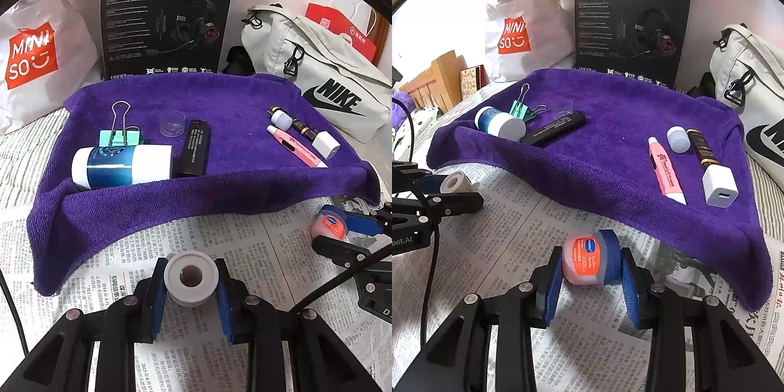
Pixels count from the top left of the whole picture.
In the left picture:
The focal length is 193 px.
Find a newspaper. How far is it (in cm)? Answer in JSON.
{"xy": [256, 248], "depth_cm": 13.9}
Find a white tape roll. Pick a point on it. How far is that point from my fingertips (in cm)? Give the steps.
Where the fingertips would meet: pixel (189, 265), depth ≈ 13.1 cm
White tape roll: pixel (176, 276), depth ≈ 9.6 cm
Ahead = object depth - fingertip depth = 9.6 - 13.1 = -3.5 cm
Right of the fingertips ≈ -0.7 cm
Down from the fingertips ≈ -0.3 cm
Distance = sqrt(ahead^2 + right^2 + down^2) = sqrt((-3.5)^2 + (-0.7)^2 + (-0.3)^2) = 3.6 cm
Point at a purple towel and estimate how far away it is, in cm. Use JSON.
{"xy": [225, 100], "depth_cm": 23.9}
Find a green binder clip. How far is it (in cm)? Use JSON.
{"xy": [120, 138], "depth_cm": 15.9}
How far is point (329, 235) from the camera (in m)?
0.129
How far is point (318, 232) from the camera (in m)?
0.136
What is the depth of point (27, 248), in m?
0.116
